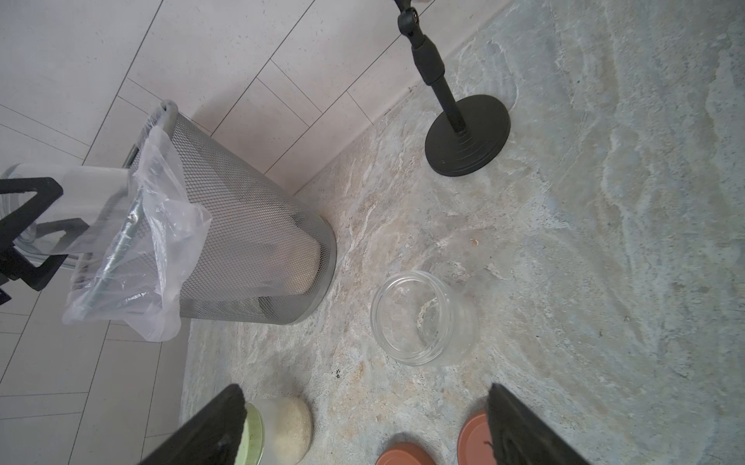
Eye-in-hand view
Laterally, the smooth rust-red round lid at pixel [474, 440] lies away from the gripper tips by eleven centimetres to the right.
Seen from the wrist camera, the jar at pixel [423, 318] is offset from the fingertips by eight centimetres to the right.
Ignoring sideways offset, the jar at pixel [423, 318] is ahead of the fingertips along the tool axis by twenty centimetres.
